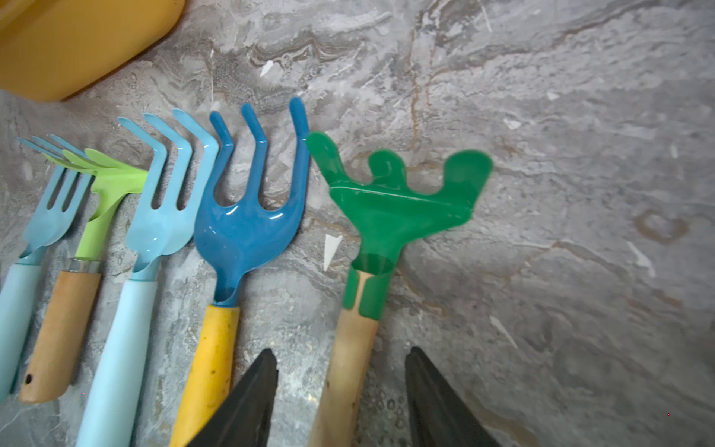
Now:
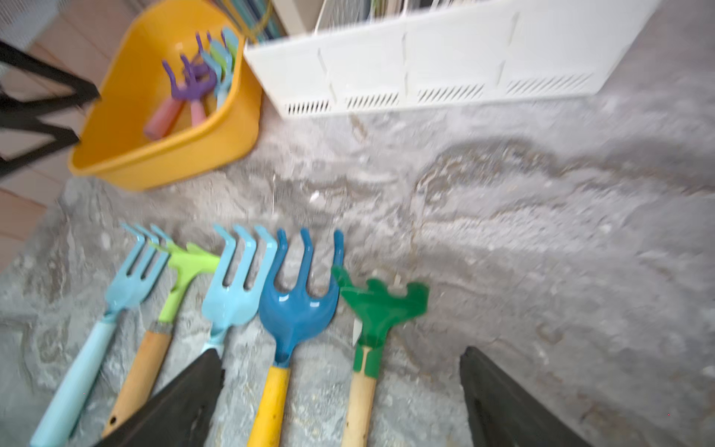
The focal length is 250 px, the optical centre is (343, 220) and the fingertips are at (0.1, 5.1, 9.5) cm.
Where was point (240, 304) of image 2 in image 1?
[173, 229]
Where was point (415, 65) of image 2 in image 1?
out of view
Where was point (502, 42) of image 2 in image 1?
out of view
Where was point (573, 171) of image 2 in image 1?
out of view
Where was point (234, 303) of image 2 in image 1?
[166, 227]
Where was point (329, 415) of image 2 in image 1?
[294, 365]
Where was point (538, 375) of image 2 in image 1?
[634, 296]
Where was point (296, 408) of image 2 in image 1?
[250, 358]
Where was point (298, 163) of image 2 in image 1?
[243, 25]
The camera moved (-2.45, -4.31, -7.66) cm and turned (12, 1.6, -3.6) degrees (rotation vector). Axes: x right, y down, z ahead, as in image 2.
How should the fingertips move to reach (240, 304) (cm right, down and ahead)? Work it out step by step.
In image 1: (173, 229)
Lens distortion: small
Corrected for the turn = (173, 229) rotated by (-12, -1.6, 3.6) degrees = (156, 272)
Parallax in x = 156 - 240 = -84 px
Pixels from centre = 156 - 343 = -187 px
Depth = (focal length * move right - pixels from centre * move ahead) / parallax = (250 * (-2.45) - (-187) * (-7.66)) / (-84) = (-612.5 - 1432.42) / (-84) = -2044.92 / (-84) = 24.3 cm
Right of the camera ~ -10.0 cm
Down from the camera ~ 7.7 cm
From the fingertips = (right, down, depth) - fingertips = (-10.0, 7.7, 24.3) - (0.1, 5.1, 9.5) = (-10.1, 2.6, 14.8) cm
Between the fingers? no
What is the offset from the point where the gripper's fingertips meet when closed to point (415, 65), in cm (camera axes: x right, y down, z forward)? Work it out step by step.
In image 1: out of view, so can't triangulate
Depth ~ 24.0 cm
Right of the camera ~ 7.0 cm
Down from the camera ~ -13.9 cm
From the fingertips = (right, down, depth) - fingertips = (7.0, -13.9, 24.0) - (0.1, 5.1, 9.5) = (6.9, -19.0, 14.5) cm
Between the fingers? no
